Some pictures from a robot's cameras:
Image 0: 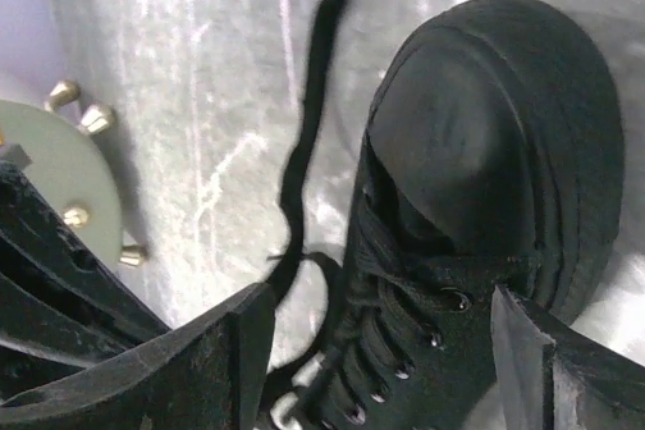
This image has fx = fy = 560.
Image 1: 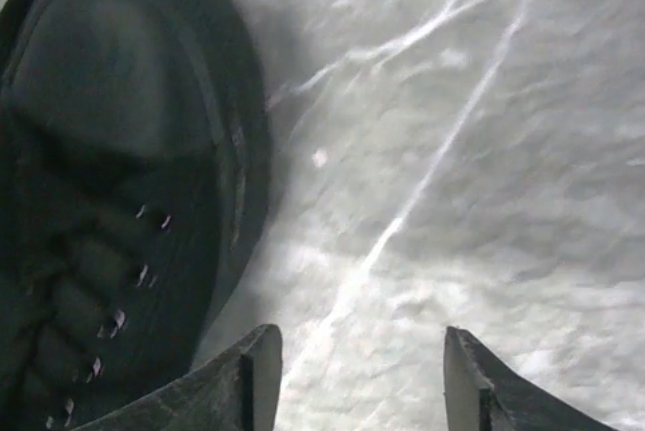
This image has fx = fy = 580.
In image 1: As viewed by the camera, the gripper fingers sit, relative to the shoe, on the right.
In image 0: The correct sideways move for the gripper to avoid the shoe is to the left.
